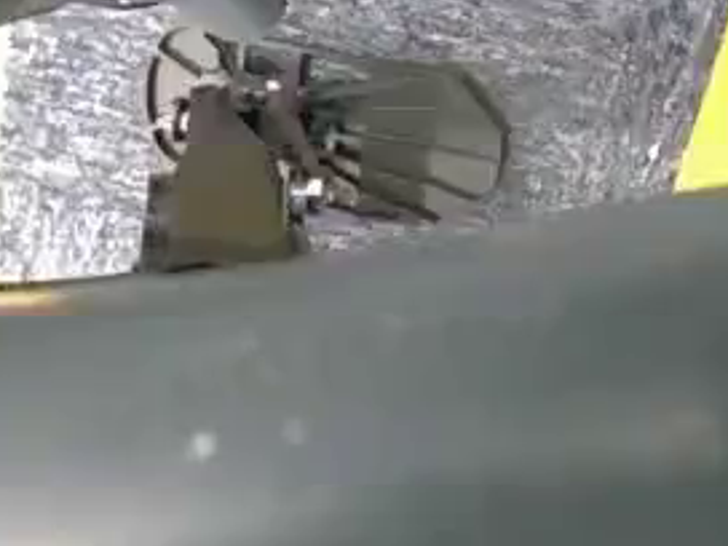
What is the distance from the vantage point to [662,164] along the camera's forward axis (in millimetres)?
669

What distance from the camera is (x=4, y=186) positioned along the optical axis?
0.851 meters

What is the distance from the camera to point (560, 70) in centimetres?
67.2

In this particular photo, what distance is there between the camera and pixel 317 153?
0.708 meters

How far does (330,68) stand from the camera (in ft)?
2.327

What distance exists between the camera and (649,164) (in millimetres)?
671

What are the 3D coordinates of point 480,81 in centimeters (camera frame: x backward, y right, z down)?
(-69.0, 7.0, -11.6)

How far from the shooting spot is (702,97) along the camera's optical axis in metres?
0.649

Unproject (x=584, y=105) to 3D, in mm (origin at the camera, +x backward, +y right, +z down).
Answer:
(-673, 130, -99)

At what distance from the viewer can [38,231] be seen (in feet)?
2.802

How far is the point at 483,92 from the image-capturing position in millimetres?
690
